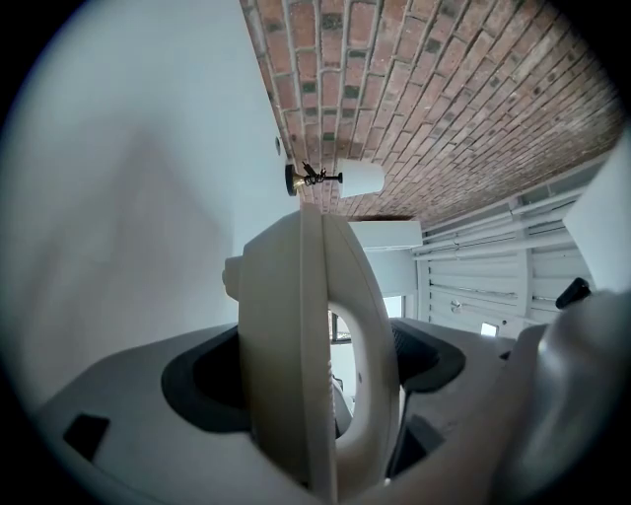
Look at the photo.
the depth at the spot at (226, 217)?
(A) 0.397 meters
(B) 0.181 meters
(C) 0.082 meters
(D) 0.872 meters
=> B
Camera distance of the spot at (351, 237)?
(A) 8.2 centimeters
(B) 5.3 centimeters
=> A
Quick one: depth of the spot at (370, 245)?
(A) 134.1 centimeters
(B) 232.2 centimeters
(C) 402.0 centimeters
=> A
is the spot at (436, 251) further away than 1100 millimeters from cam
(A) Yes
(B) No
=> A
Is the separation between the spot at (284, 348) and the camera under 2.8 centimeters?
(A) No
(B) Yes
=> A
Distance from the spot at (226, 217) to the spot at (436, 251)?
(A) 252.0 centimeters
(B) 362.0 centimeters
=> A
